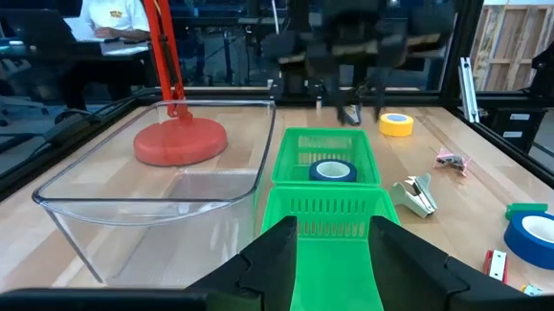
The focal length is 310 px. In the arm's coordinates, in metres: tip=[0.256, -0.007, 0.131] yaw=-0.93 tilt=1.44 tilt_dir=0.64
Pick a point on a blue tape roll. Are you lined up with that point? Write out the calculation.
Blue tape roll: pixel (331, 170)
Spot straight below the gripper: below the picture
Gap right in the picture ~ 0.028 m
Gap up in the picture ~ 0.275 m
Picture right, in the arm's axes = (cos(yaw), sin(yaw)) = (cos(-0.93), sin(-0.93)) = (0.598, -0.802)
Picture up, in the arm's axes = (-sin(yaw), cos(yaw)) = (0.802, 0.598)
Move = gap right * picture right + gap up * picture up = 0.028 * (0.598, -0.802) + 0.275 * (0.802, 0.598) = (0.237, 0.142) m
New position = tip + move = (0.256, -0.007) + (0.237, 0.142) = (0.493, 0.135) m
Distance to move = sqrt(0.237**2 + 0.142**2) = 0.276 m
Lined up (within 0.02 m)? 0.276 >= 0.02, so no
